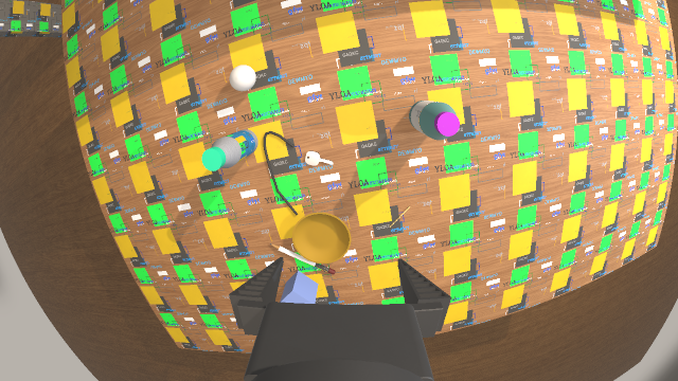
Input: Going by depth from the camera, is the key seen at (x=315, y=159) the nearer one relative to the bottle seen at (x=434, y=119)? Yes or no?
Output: no
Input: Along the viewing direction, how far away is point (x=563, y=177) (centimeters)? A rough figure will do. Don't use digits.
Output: forty-five centimetres
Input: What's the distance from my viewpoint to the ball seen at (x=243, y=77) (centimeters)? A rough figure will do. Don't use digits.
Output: thirty-eight centimetres
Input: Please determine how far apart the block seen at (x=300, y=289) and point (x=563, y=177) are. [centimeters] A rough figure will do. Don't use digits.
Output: fifty-eight centimetres
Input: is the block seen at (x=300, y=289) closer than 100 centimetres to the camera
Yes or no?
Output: yes
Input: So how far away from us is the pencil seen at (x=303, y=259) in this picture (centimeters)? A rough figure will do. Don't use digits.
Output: fifty-two centimetres
